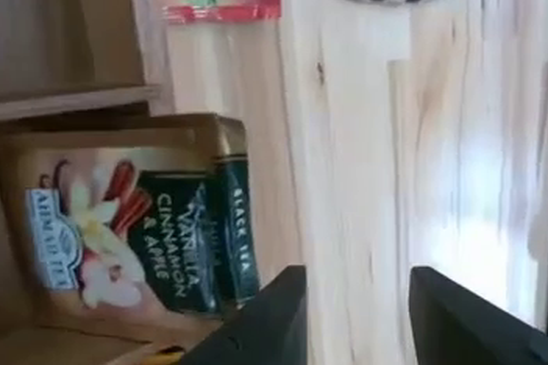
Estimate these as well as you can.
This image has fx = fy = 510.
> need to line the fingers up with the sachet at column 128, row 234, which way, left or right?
Left.
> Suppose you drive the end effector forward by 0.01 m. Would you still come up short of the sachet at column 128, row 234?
Yes.
